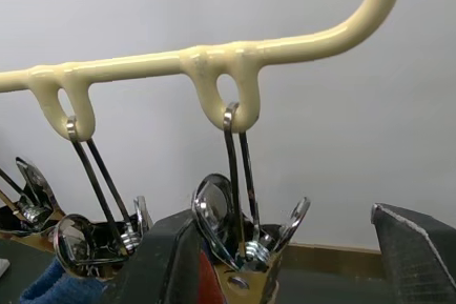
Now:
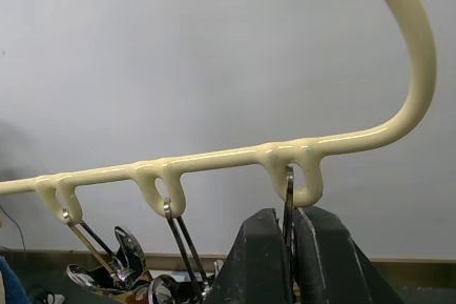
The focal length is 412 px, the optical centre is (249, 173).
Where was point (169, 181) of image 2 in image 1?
moved
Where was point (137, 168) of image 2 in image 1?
moved
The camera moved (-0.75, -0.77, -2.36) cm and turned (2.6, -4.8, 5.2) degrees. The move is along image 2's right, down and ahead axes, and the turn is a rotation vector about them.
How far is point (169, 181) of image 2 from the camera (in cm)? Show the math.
Same point in image 1: it moved, so can't triangulate
Estimated depth ≈ 15.9 cm
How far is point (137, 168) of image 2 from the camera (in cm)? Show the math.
Same point in image 1: it moved, so can't triangulate
Estimated depth ≈ 16.2 cm
